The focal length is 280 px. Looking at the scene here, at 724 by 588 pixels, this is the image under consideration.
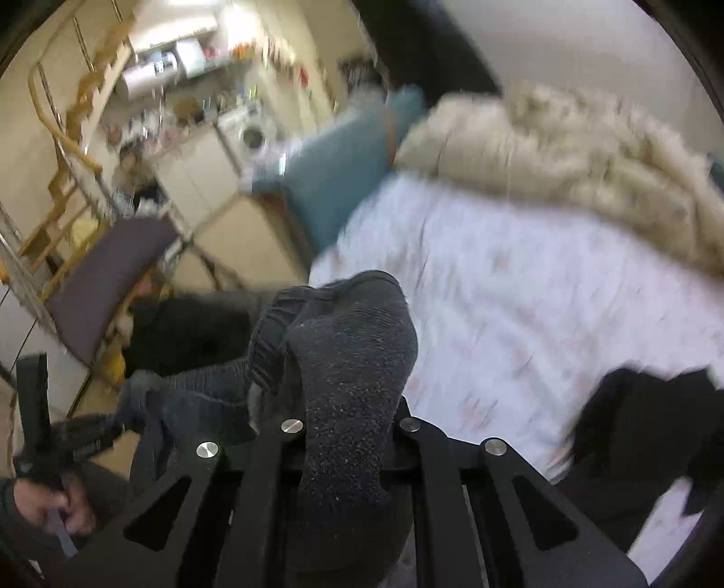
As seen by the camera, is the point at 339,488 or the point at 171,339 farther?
the point at 171,339

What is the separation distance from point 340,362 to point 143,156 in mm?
2591

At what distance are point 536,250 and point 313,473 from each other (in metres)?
0.490

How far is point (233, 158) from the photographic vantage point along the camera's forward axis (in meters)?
2.139

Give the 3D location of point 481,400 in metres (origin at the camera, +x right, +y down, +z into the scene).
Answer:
(0.156, 0.121, 0.296)

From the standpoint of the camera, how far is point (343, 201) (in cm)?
60.8

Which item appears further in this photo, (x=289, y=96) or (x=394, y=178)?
(x=289, y=96)

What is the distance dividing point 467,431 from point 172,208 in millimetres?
2459

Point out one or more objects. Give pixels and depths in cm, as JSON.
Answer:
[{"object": "bed sheet", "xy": [521, 290], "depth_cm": 36.8}]

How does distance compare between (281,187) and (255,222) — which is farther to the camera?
(255,222)

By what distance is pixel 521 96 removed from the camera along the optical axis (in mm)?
479

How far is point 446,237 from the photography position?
0.480m

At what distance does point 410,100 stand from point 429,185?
1.526 ft

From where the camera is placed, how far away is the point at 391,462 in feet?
0.232

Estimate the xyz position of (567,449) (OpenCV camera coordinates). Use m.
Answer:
(0.245, 0.169, 0.213)

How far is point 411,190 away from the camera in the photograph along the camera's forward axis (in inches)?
23.67

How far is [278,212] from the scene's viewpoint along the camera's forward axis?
18.87 inches

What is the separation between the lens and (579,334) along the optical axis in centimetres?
28.8
